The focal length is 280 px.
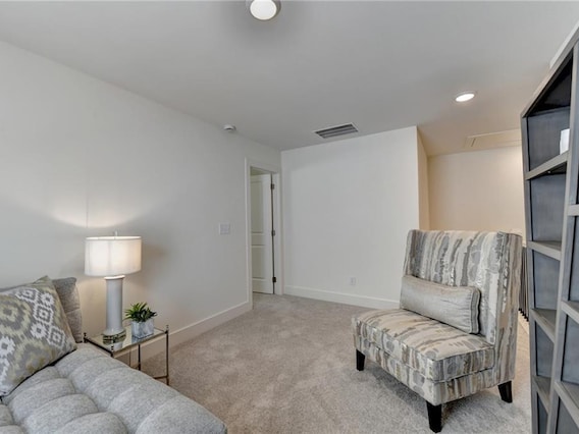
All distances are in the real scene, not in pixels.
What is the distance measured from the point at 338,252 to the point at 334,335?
1.36m

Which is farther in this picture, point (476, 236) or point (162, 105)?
point (162, 105)

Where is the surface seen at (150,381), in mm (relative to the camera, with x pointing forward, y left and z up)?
(1076, 548, -646)

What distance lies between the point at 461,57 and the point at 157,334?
2.81 metres

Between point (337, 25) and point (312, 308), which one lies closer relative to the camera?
point (337, 25)

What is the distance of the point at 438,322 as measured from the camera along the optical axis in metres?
1.87

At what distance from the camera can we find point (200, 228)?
9.62 ft

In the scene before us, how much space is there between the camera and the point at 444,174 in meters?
5.00

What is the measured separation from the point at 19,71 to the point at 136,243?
4.22 feet

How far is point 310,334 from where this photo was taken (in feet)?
9.32

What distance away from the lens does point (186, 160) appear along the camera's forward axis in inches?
109

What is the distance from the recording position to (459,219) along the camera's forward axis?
16.1 ft

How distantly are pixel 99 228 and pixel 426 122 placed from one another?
344 centimetres

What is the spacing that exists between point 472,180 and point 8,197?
5.72 meters

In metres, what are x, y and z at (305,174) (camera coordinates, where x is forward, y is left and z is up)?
(4.20, -0.23, 0.63)

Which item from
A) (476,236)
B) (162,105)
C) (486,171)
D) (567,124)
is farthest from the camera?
(486,171)

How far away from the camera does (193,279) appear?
2.82 m

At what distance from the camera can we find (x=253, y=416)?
165cm

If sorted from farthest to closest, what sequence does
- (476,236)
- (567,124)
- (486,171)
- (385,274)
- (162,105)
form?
(486,171) → (385,274) → (162,105) → (476,236) → (567,124)

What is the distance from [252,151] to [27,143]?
93.8 inches

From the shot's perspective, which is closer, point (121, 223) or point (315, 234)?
point (121, 223)

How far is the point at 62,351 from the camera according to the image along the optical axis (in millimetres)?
1270

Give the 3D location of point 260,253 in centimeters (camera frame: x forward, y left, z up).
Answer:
(451, 48, -58)
